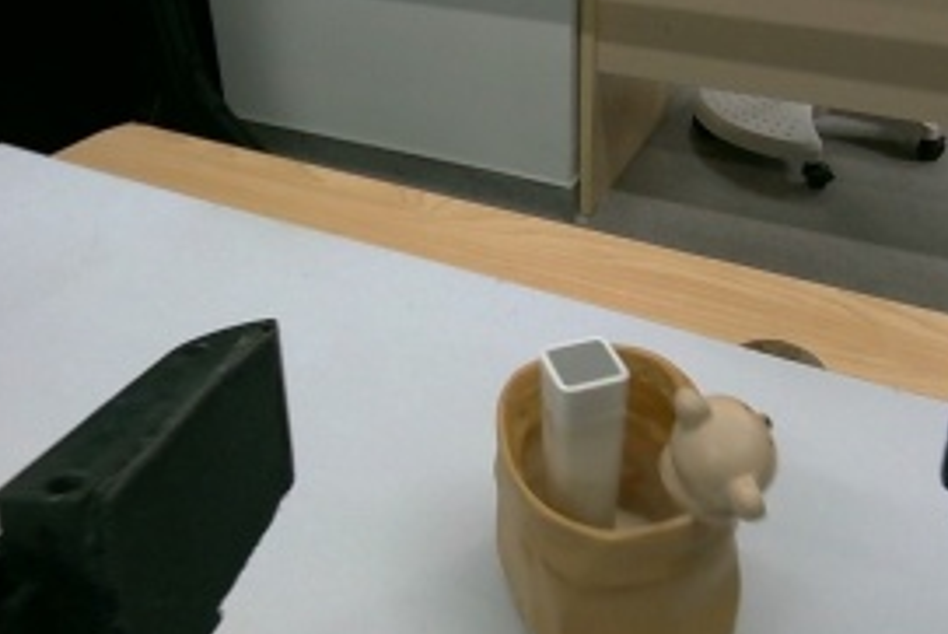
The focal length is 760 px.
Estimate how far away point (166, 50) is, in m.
1.416
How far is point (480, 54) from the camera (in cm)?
151.2
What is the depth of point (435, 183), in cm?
169.9
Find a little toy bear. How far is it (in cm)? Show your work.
Position in the image: (718, 457)
Endpoints: (706, 515), (734, 399)
Span in the image = √((734 - 706)² + (515 - 399)²) = 119 px
Actual span ≈ 2.9 cm
Distance from the camera = focal length · actual span / span in the image = 760 · 2.9 / 119 = 18.5 cm
